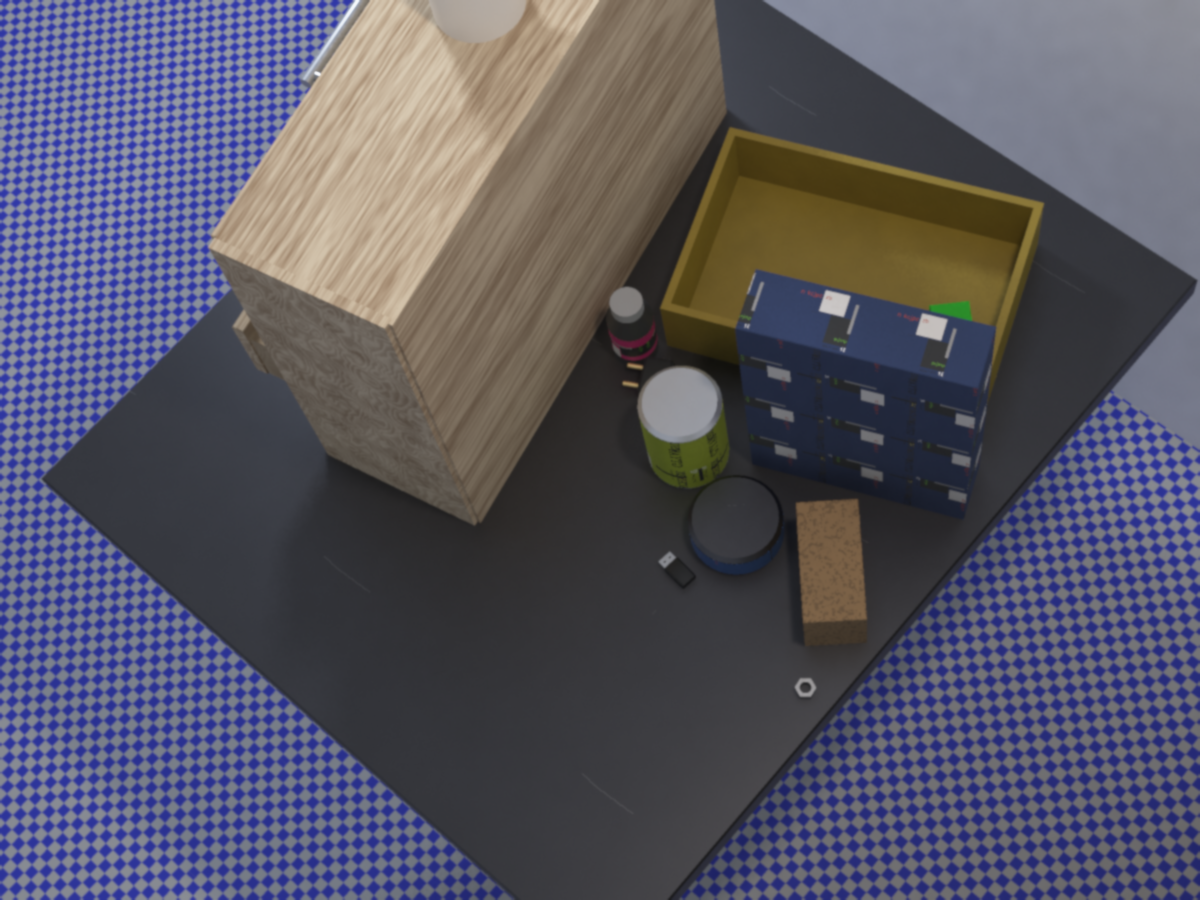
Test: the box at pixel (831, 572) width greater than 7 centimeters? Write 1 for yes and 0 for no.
0
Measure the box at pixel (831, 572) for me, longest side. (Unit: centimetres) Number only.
12
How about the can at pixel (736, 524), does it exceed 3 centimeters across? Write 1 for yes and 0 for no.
1
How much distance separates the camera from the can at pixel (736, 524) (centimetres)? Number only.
185
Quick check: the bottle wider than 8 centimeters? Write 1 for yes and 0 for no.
0
